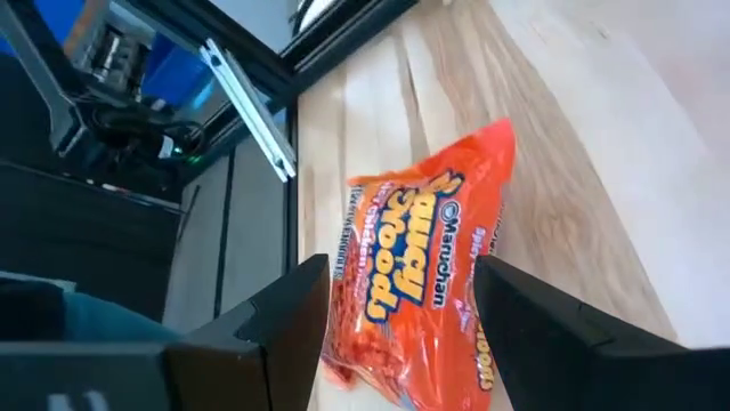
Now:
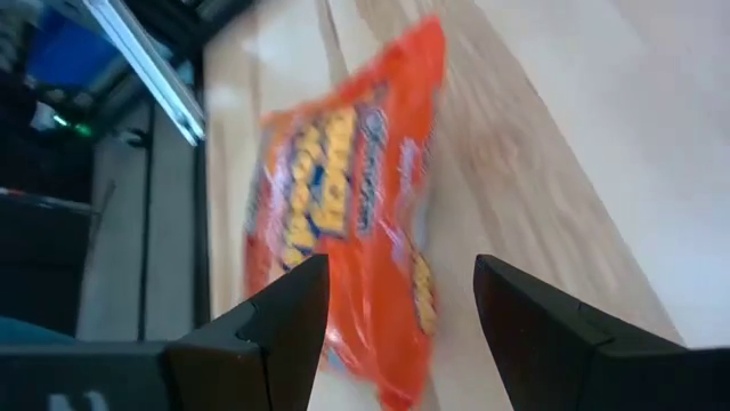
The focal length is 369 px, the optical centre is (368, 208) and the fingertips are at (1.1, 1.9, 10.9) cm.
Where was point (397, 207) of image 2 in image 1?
[467, 286]
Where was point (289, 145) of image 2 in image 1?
[376, 215]
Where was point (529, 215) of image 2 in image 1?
[585, 293]
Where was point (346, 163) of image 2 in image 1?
[425, 243]
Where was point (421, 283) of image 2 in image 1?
[484, 351]
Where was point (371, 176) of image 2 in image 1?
[447, 257]
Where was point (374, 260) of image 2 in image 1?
[446, 329]
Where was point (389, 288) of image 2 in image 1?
[456, 353]
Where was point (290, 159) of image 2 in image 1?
[377, 228]
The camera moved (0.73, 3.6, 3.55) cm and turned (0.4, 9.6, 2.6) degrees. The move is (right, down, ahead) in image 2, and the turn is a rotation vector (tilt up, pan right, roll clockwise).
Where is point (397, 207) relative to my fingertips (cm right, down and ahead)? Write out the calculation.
Match in image 1: (467, 286)
Lens distortion: small
Corrected for the turn = (467, 286) rotated by (-0.4, -9.6, -2.6) degrees = (406, 283)
Disparity in y = 283 - 207 = 76 px
Pixels from centre = 283 - 208 = 75 px
Depth = (focal length * move down - pixels from centre * move ahead) / disparity = (369 * 3.6 - 75 * 3.55) / 76 = (1328.4 - 266.25) / 76 = 1062.15 / 76 = 14.0 cm
Right of the camera = (x - centre x) * depth / focal length = (397 - 368) * 14.0 / 369 = 1.1 cm
Down from the camera = (y - centre y) * depth / focal length = (207 - 208) * 14.0 / 369 = 0.0 cm
Offset = (right, down, depth) - fingertips = (1.1, 0.0, 14.0) - (1.1, 1.9, 10.9) = (0.0, -1.9, 3.1) cm
Between the fingers? no
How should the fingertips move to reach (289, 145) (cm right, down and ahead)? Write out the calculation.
Match in image 1: (376, 215)
Lens distortion: small
Corrected for the turn = (376, 215) rotated by (-0.4, -9.6, -2.6) degrees = (314, 219)
Disparity in y = 219 - 145 = 74 px
Pixels from centre = 219 - 208 = 11 px
Depth = (focal length * move down - pixels from centre * move ahead) / disparity = (369 * 3.6 - 11 * 3.55) / 74 = (1328.4 - 39.05) / 74 = 1289.35 / 74 = 17.4 cm
Right of the camera = (x - centre x) * depth / focal length = (289 - 368) * 17.4 / 369 = -3.7 cm
Down from the camera = (y - centre y) * depth / focal length = (145 - 208) * 17.4 / 369 = -3.0 cm
Offset = (right, down, depth) - fingertips = (-3.7, -3.0, 17.4) - (1.1, 1.9, 10.9) = (-4.8, -4.9, 6.5) cm
Between the fingers? no
